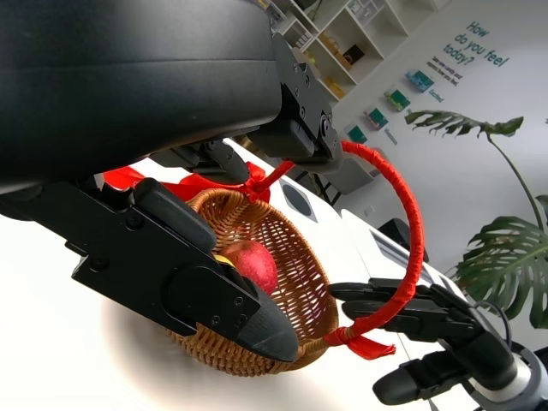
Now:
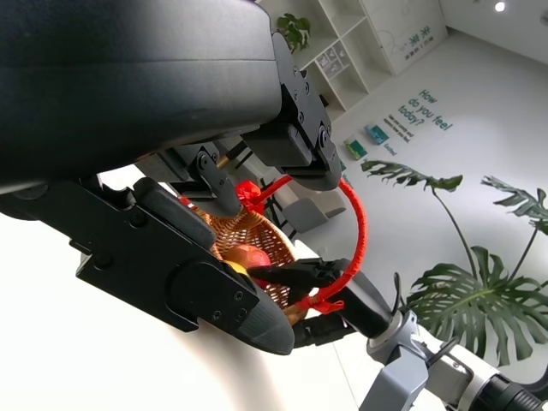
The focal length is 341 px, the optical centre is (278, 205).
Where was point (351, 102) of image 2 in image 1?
[389, 48]
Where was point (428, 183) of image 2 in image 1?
[482, 130]
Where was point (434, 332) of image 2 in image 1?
[496, 291]
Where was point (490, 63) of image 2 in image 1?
out of view
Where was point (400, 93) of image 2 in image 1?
[444, 31]
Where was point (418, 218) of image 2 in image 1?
[471, 168]
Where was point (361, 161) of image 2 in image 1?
[405, 113]
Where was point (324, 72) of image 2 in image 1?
[357, 19]
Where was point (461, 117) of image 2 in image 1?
[517, 48]
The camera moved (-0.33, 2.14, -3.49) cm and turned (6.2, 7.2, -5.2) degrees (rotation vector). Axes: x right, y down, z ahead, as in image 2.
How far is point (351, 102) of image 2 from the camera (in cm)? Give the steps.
Match in image 1: (389, 48)
Lens distortion: small
Without the rotation = (389, 48) rotated by (-6.2, -7.2, 5.2) degrees = (351, 103)
Parallax in y = 103 − 102 = 1 px, too small to triangulate
Estimated depth ≈ 416.2 cm
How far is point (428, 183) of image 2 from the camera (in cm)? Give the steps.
Match in image 1: (482, 130)
Lens distortion: small
Without the rotation = (482, 130) rotated by (-6.2, -7.2, 5.2) degrees = (429, 187)
Parallax in y = 187 − 183 = 4 px, too small to triangulate
Estimated depth ≈ 203.0 cm
